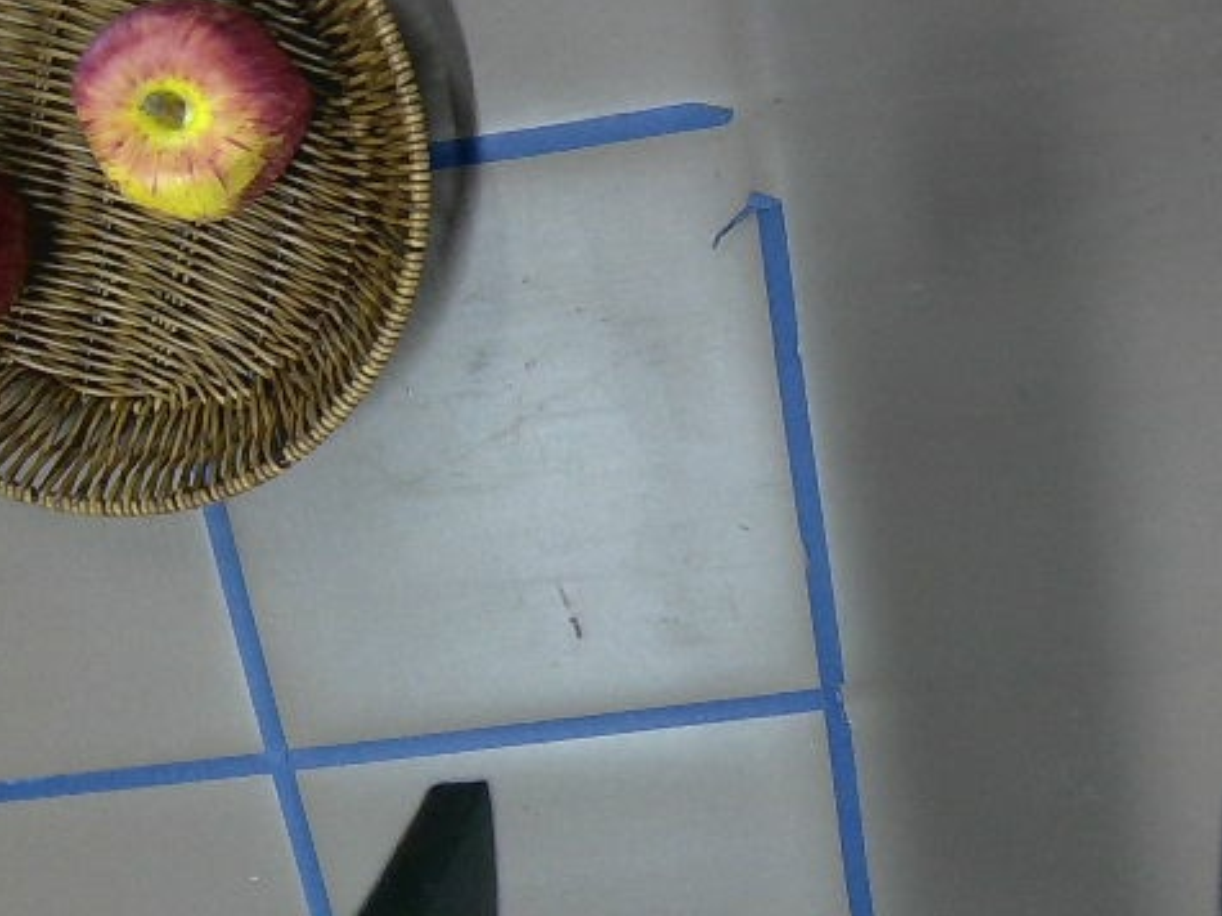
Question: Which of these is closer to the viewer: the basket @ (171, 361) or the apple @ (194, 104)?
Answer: The apple.

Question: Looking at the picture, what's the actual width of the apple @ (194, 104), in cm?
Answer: 6.8 centimetres.

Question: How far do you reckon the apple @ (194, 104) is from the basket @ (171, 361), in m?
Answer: 0.119 metres.

